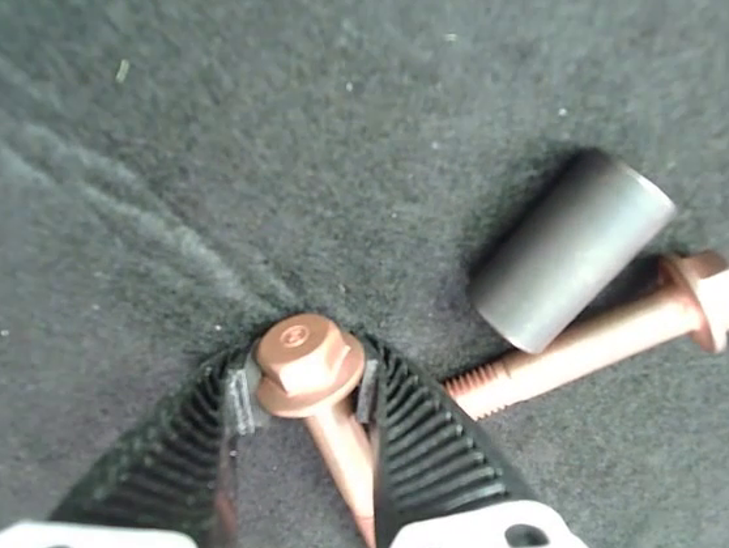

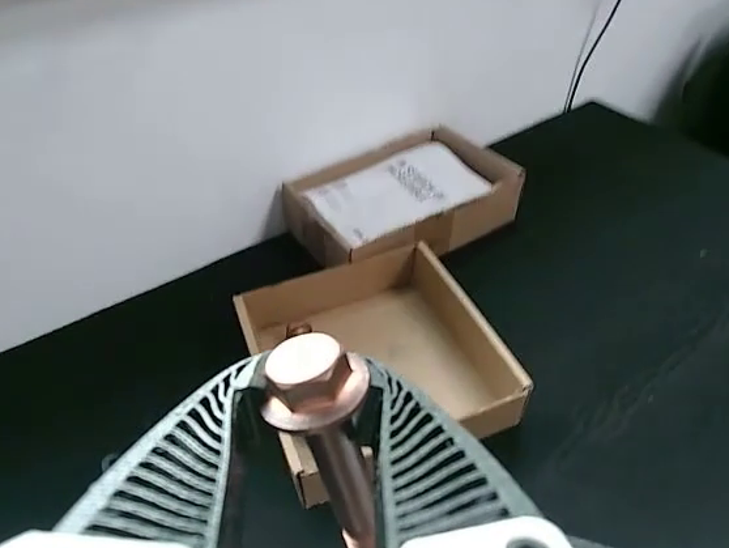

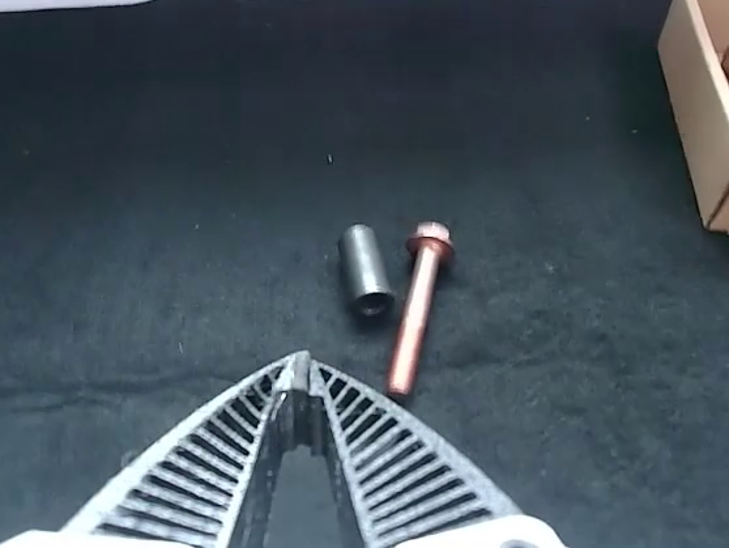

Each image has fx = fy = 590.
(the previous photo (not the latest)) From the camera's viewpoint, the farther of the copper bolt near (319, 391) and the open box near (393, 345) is the open box.
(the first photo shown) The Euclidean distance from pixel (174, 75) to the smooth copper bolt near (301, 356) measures 0.047 meters.
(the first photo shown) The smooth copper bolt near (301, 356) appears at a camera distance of 0.098 meters.
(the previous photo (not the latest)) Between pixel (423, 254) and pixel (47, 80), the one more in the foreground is pixel (47, 80).
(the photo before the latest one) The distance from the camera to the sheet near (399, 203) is 0.492 meters.
